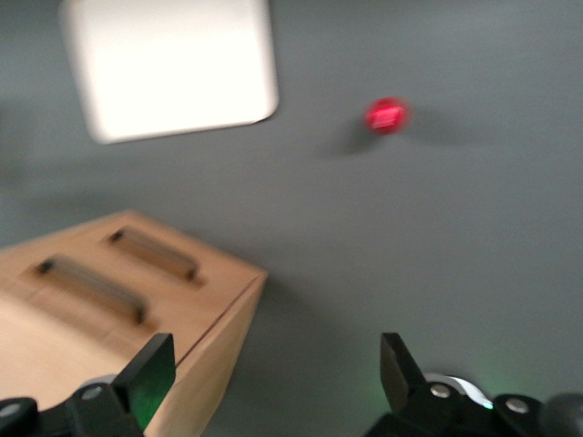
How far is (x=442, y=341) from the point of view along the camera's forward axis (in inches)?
26.63

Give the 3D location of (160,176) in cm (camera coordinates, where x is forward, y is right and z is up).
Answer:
(71.1, -27.4, 8.7)

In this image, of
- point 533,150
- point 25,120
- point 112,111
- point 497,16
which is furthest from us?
point 25,120

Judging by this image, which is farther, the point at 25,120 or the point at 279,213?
the point at 25,120

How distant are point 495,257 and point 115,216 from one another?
722 mm

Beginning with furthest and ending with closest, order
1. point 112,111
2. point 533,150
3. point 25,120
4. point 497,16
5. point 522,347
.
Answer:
point 25,120 → point 112,111 → point 522,347 → point 533,150 → point 497,16

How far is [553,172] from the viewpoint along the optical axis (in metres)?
0.556

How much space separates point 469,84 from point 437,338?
1.515 feet

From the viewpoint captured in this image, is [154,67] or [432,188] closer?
[432,188]

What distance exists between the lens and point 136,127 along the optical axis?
69.3 cm

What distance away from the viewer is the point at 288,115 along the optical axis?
62.3 cm

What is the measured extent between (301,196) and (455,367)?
0.453m

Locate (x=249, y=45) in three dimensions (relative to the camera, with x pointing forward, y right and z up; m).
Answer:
(0.605, -0.081, 0.302)

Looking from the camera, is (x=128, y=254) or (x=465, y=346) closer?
(x=128, y=254)

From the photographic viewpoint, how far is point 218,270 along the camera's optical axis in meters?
0.671

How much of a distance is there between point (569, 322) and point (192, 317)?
0.647 m

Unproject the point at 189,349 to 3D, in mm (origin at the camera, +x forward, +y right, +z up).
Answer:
(473, -144, -176)

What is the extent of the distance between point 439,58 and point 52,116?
759mm

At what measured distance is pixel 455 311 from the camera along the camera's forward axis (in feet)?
2.146

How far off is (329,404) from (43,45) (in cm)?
95.5

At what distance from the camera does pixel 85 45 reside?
2.197ft

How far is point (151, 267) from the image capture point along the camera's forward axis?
59.9 centimetres

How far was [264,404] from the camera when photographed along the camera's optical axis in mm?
814
